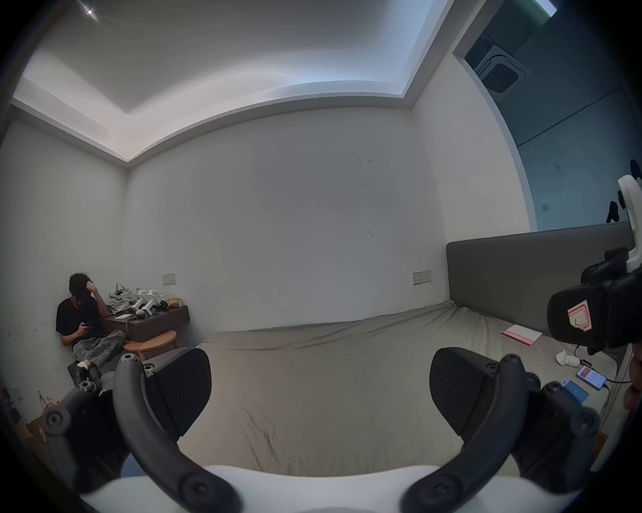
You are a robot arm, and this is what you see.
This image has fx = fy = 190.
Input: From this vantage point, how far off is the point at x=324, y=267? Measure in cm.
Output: Estimated at 143.2 cm.
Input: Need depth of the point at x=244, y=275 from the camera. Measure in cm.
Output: I'd say 142.8 cm.
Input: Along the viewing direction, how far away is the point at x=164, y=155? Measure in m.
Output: That's 1.431 m.
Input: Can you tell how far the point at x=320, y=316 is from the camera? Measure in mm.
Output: 1428 mm from the camera.
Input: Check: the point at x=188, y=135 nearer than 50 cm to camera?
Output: No.
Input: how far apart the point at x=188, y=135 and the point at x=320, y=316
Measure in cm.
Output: About 208.7 cm apart.
